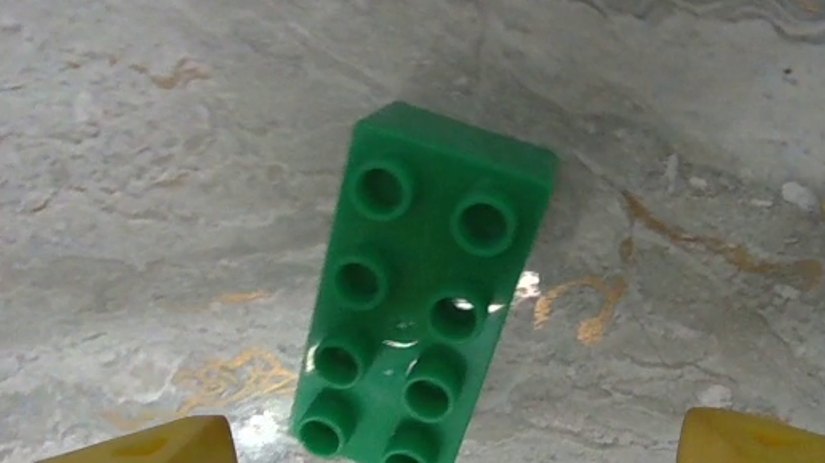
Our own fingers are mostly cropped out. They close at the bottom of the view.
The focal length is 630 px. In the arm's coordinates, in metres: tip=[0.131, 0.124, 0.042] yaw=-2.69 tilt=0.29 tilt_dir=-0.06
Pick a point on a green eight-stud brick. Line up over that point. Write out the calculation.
Green eight-stud brick: at (424, 292)
Spot straight below the gripper: (480, 385)
Offset right in the image ≈ -0.008 m
Offset up in the image ≈ 0.017 m
Image right, in the arm's axes = (cos(yaw), sin(yaw)) = (cos(-2.69), sin(-2.69)) = (-0.900, -0.436)
Image up, in the arm's axes = (-sin(yaw), cos(yaw)) = (0.436, -0.900)
Move = offset right × image right + offset up × image up = -0.008 × (-0.900, -0.436) + 0.017 × (0.436, -0.900) = (0.015, -0.012) m
New position = tip + move = (0.131, 0.124) + (0.015, -0.012) = (0.146, 0.112) m
Length of the move = √(0.015² + (-0.012)²) = 0.019 m
Lined up before the move (within 0.02 m)? 0.019 < 0.02, so yes
